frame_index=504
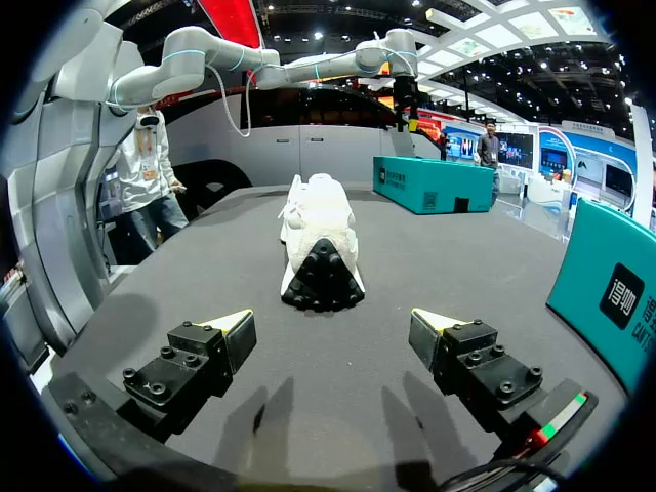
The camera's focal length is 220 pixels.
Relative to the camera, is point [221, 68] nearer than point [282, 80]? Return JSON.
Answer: {"value": true}
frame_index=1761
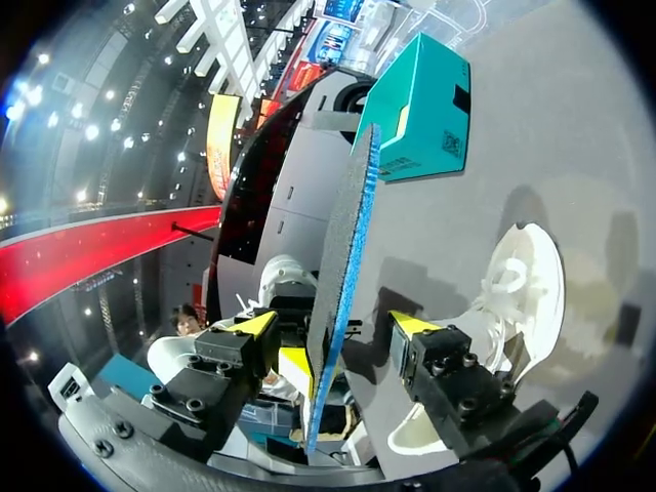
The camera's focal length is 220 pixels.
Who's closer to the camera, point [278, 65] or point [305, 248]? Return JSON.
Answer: {"value": "point [305, 248]"}
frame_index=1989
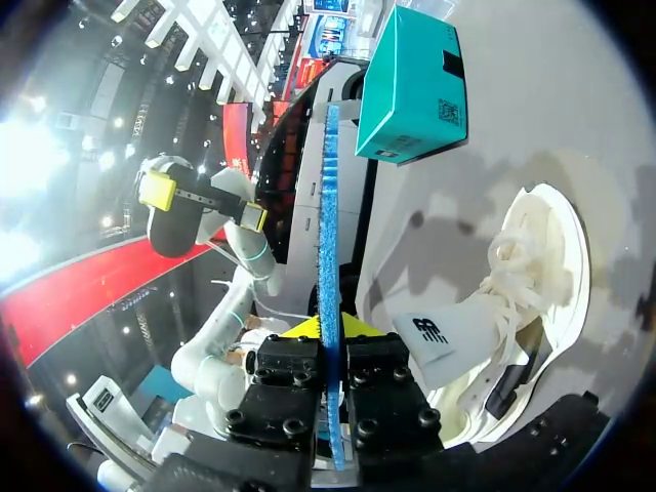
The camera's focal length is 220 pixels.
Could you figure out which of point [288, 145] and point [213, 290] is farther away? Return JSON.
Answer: {"value": "point [213, 290]"}
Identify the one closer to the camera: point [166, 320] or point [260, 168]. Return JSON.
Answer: {"value": "point [260, 168]"}
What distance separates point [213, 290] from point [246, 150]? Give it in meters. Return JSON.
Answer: {"value_m": 4.31}
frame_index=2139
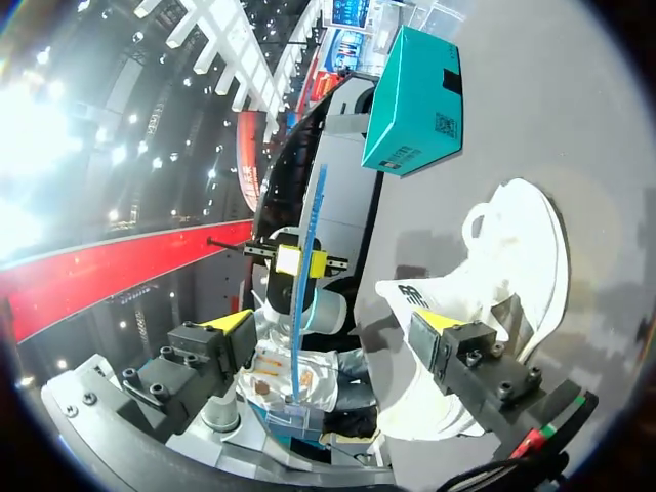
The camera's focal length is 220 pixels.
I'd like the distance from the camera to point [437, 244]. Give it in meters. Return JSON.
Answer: {"value_m": 0.39}
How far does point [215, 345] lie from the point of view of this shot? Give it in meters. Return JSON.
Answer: {"value_m": 0.07}
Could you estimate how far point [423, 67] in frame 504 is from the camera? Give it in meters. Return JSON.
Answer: {"value_m": 4.93}
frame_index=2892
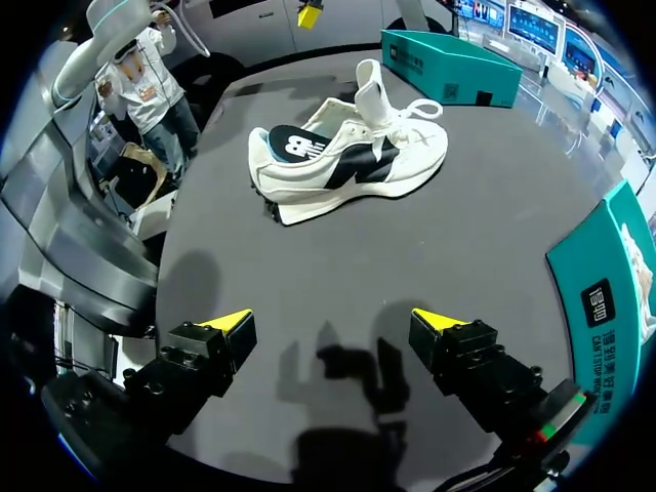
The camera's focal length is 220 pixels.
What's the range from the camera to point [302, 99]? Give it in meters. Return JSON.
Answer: {"value_m": 0.48}
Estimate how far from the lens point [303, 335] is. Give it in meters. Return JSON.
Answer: {"value_m": 0.22}
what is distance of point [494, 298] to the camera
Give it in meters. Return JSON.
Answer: {"value_m": 0.20}
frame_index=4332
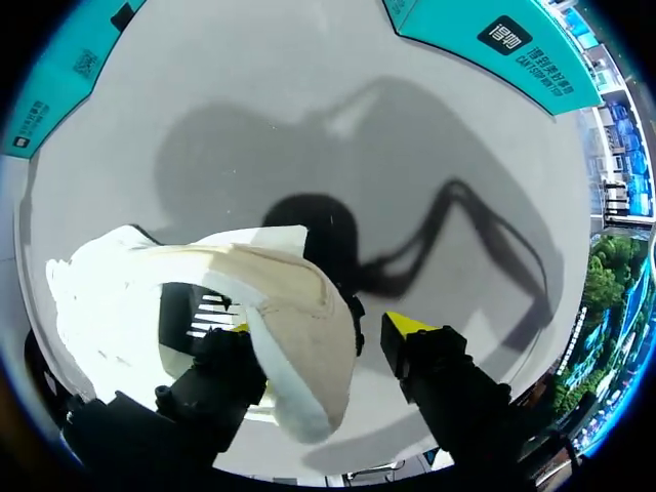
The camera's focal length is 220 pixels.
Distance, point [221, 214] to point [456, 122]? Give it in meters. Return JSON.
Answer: {"value_m": 0.22}
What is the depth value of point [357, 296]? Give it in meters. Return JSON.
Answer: {"value_m": 0.16}
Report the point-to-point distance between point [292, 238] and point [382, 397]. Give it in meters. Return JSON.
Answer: {"value_m": 0.19}
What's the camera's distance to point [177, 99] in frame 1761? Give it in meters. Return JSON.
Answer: {"value_m": 3.85}
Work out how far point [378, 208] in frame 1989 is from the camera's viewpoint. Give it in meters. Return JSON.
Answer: {"value_m": 0.82}
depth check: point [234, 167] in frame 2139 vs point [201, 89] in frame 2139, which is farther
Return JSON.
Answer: {"value": "point [234, 167] in frame 2139"}
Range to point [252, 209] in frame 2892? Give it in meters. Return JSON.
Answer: {"value_m": 0.32}
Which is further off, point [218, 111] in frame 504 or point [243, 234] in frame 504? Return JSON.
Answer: {"value": "point [218, 111] in frame 504"}
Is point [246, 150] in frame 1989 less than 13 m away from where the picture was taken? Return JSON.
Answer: {"value": true}
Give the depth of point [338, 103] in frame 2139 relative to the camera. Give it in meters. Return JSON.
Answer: {"value_m": 2.45}
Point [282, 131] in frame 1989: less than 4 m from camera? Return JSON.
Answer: {"value": true}
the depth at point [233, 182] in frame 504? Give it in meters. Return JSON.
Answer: {"value_m": 2.53}
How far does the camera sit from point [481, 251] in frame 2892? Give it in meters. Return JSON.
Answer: {"value_m": 0.23}
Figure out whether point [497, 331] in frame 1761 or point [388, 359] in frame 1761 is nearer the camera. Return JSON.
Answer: {"value": "point [497, 331] in frame 1761"}
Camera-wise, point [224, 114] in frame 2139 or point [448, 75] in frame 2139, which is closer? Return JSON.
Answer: {"value": "point [448, 75] in frame 2139"}
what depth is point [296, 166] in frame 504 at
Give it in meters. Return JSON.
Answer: {"value_m": 2.61}
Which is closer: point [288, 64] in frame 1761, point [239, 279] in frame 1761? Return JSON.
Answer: {"value": "point [239, 279] in frame 1761"}
